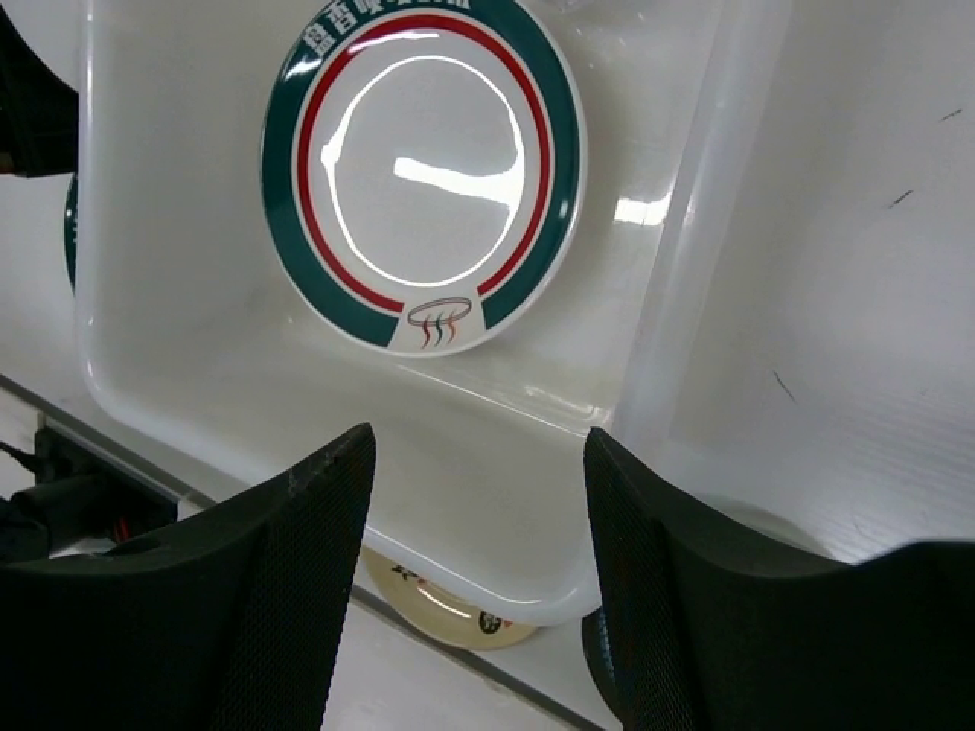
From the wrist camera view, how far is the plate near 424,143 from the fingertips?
0.228 m.

